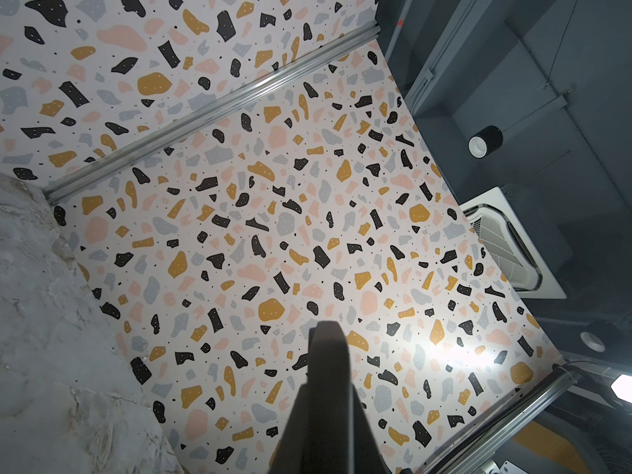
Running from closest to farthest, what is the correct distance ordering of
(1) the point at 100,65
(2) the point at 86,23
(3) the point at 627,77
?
(2) the point at 86,23, (1) the point at 100,65, (3) the point at 627,77

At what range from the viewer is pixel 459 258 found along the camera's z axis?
0.779 metres

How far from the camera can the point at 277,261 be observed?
709mm

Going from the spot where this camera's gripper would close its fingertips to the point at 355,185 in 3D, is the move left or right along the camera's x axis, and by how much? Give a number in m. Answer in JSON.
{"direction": "right", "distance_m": 0.113}

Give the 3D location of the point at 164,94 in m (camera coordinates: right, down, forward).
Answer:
(-0.336, -0.293, 0.615)

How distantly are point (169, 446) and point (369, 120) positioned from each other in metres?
0.894

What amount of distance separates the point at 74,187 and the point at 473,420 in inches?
44.95

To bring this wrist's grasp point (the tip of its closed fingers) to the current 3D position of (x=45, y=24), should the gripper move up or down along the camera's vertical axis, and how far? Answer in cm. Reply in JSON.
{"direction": "up", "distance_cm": 34.5}

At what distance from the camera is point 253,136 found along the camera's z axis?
0.745 m

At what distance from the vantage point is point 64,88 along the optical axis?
0.498m

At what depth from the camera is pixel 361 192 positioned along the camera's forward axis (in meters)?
0.771

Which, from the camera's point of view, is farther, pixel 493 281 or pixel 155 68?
pixel 493 281

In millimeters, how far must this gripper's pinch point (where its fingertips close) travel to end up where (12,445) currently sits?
462

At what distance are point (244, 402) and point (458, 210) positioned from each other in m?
0.779

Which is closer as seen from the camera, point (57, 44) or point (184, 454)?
point (57, 44)

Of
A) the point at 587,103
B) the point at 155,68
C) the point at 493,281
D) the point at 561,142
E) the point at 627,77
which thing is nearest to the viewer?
the point at 155,68

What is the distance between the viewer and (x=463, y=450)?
2.044 feet

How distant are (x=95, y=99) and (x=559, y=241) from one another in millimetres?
2814

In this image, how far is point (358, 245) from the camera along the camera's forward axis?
74.6 centimetres

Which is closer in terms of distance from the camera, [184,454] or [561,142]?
[184,454]

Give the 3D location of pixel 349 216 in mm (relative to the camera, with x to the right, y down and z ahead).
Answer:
(96, -52, 755)

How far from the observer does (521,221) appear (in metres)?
2.028

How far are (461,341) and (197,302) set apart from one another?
2.348ft

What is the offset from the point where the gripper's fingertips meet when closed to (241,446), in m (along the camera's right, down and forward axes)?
(-0.178, 0.410, 0.523)

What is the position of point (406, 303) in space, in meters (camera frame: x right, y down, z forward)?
(0.255, 0.176, 0.732)

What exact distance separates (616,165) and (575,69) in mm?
724

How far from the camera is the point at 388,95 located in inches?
31.90
